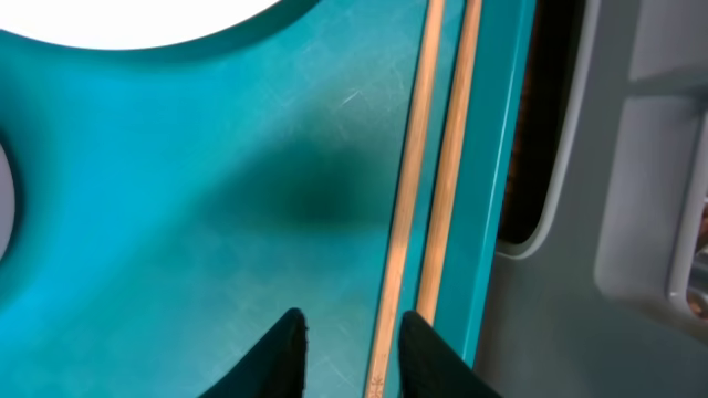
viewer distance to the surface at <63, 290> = 14 cm
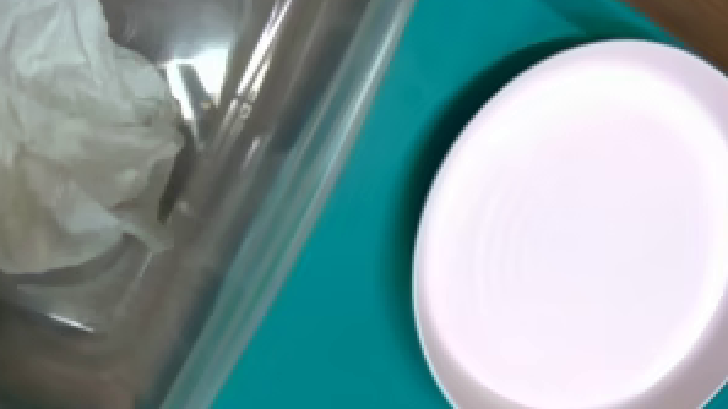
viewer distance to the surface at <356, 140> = 32 cm
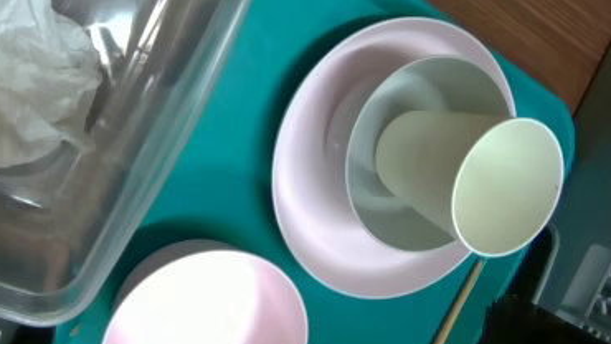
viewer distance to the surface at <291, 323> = 33 cm
